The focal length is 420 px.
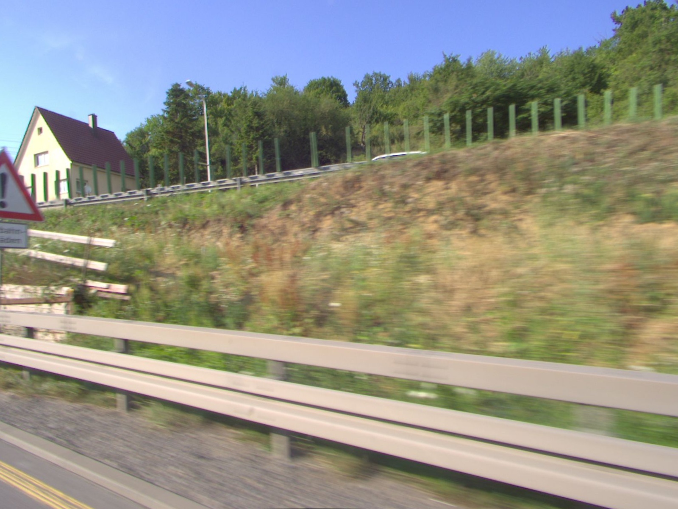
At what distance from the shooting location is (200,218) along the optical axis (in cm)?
1343

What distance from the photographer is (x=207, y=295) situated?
7.03 meters

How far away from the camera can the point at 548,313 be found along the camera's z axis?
17.2 feet

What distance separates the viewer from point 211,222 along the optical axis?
1322cm

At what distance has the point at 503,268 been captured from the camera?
5.75 meters

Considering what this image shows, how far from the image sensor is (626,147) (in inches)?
395

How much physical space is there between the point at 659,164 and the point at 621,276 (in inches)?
220

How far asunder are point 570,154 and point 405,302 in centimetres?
705

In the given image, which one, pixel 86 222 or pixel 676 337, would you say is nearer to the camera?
pixel 676 337

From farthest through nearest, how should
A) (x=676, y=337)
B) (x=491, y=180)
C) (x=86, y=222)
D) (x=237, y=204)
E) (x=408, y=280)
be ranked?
(x=86, y=222)
(x=237, y=204)
(x=491, y=180)
(x=408, y=280)
(x=676, y=337)

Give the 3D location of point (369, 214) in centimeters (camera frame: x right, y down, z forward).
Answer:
(77, -97, 1067)

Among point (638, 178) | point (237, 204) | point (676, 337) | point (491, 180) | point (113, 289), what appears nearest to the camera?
point (676, 337)

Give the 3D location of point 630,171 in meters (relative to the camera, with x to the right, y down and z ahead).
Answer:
(6.10, -1.68, 9.17)

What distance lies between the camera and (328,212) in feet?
37.4

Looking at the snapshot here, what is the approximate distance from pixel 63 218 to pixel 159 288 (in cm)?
1078

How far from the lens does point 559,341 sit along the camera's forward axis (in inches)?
193

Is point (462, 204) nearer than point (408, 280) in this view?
No

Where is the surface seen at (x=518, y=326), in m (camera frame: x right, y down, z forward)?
(2.15, 0.83, 5.14)

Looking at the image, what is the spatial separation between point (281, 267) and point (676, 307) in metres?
5.33

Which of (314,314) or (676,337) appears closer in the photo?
(676,337)

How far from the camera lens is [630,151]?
982 cm

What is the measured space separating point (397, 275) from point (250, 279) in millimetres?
2587

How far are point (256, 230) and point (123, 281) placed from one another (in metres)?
4.27
